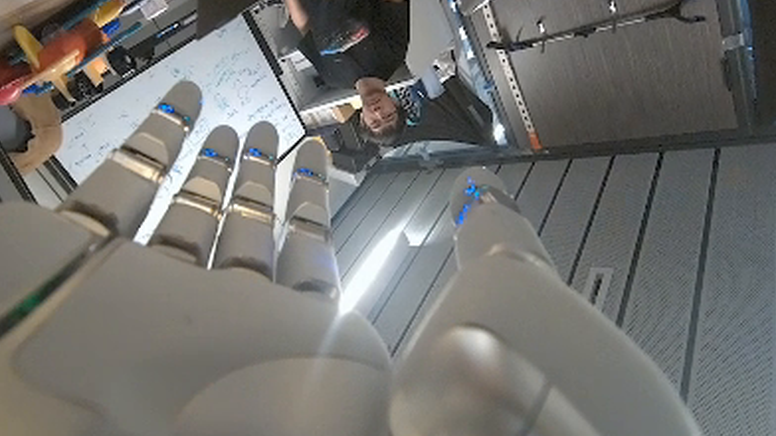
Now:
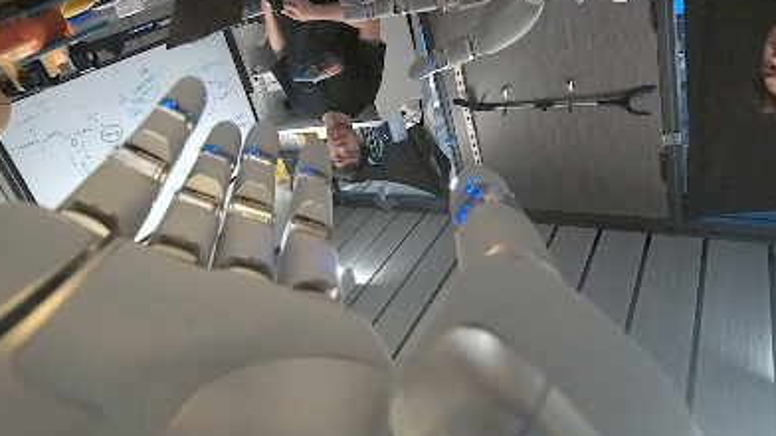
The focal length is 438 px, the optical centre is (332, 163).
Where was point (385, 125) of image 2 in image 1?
[419, 83]
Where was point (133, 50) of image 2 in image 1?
[164, 52]
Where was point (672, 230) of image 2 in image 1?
[743, 140]
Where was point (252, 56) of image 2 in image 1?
[276, 39]
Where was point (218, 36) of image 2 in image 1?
[242, 24]
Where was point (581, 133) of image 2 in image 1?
[629, 54]
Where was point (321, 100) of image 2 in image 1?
[352, 68]
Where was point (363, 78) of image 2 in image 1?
[390, 39]
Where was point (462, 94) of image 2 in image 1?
[495, 36]
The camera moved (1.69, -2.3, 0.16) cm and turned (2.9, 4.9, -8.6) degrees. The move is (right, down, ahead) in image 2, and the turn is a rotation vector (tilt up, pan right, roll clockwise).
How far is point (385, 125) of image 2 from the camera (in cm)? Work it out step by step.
Same point in image 1: (419, 83)
Lens distortion: small
With the camera's turn undone = (419, 83) rotated by (-2.9, -4.9, 8.6) degrees = (389, 117)
Parallax in y = 117 - 125 = -8 px, too small to triangulate
Estimated depth ≈ 211.2 cm
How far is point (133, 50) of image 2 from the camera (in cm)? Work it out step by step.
Same point in image 1: (164, 52)
Lens distortion: small, but non-square pixels can throw off triangulation
Estimated depth ≈ 199.5 cm
